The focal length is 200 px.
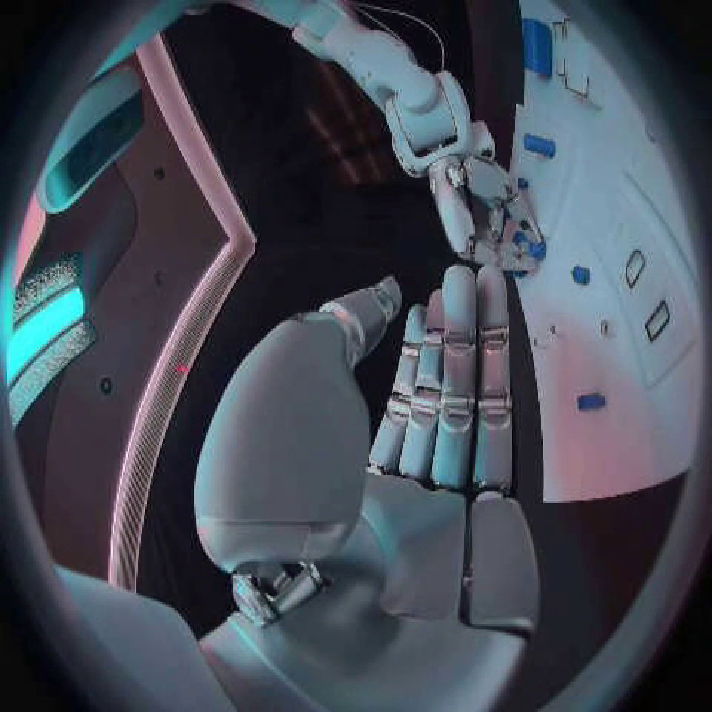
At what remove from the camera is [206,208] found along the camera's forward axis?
1172mm

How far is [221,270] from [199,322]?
0.364 metres

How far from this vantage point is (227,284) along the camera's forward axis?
1281 millimetres

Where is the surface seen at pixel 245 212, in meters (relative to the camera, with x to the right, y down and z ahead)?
(-0.979, -0.982, 1.386)

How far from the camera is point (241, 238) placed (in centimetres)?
136.5

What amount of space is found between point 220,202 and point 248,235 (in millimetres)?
360

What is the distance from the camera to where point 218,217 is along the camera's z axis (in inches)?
49.26

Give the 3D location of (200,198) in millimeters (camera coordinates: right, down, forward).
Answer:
(-1266, -1009, 1107)

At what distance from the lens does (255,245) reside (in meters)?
1.458

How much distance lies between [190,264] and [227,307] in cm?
41.6

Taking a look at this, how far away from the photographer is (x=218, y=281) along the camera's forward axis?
1230 millimetres

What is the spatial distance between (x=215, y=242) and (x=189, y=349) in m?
0.722

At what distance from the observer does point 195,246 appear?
1.120 metres

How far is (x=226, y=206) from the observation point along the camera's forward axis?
4.217 feet

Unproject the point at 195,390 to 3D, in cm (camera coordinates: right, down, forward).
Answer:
(-108.3, 18.1, 104.6)

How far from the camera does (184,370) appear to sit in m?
1.011
